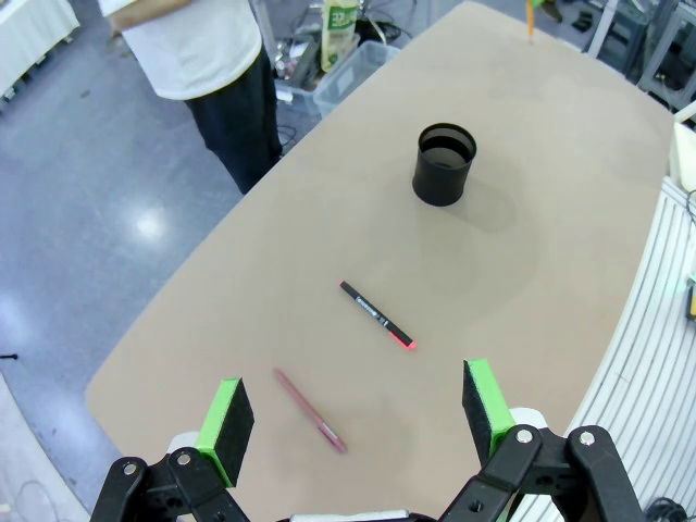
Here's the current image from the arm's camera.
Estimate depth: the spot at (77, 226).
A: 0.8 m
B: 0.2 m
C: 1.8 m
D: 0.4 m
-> C
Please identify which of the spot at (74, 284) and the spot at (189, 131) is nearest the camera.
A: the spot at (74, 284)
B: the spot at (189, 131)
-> A
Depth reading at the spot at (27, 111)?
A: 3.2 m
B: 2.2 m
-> B
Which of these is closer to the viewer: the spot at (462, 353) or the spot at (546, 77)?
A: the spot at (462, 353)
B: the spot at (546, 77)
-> A
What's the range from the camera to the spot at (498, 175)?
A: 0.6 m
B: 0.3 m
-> A
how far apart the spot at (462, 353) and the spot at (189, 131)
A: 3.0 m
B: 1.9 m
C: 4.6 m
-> B
